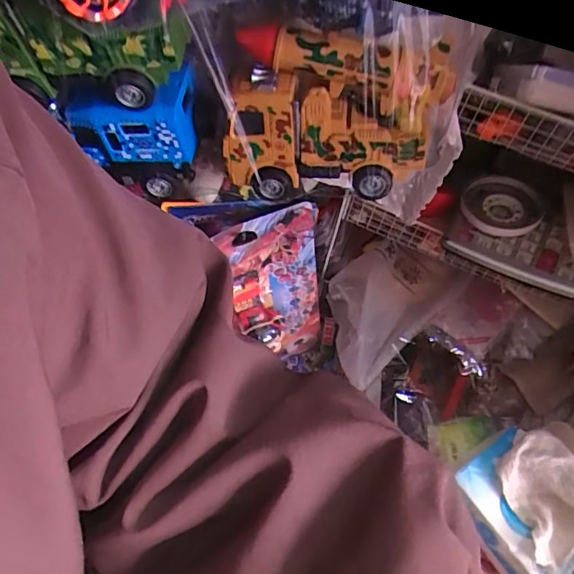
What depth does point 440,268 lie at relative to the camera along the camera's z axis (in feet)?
1.857

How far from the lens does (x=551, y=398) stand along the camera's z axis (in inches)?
20.44

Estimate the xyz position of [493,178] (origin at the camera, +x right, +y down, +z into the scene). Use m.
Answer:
(0.214, -0.112, 0.506)

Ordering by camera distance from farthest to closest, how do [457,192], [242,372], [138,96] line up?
1. [457,192]
2. [138,96]
3. [242,372]

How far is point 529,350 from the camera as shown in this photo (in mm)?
571

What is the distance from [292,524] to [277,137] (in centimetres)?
24.4

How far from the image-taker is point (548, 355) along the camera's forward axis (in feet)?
1.782

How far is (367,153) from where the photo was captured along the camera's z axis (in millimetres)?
347

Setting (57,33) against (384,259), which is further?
(384,259)

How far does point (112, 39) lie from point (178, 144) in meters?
0.083

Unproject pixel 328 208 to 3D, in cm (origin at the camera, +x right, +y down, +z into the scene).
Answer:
(5.1, -9.6, 60.2)

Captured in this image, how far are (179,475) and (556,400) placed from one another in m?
0.439

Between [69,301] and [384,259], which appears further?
[384,259]

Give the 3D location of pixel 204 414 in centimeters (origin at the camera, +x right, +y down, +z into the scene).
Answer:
(-4.0, 6.1, 23.4)

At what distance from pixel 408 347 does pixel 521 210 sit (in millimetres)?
191

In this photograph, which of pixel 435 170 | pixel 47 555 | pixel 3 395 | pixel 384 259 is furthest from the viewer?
pixel 384 259

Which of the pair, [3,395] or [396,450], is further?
[396,450]

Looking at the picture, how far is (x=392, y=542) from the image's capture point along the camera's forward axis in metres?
0.201

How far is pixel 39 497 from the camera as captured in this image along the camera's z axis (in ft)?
0.591

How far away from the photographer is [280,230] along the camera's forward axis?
1.500 feet

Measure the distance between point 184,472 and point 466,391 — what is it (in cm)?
42.0

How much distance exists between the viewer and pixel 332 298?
0.618 meters

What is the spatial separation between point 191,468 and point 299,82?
0.263m
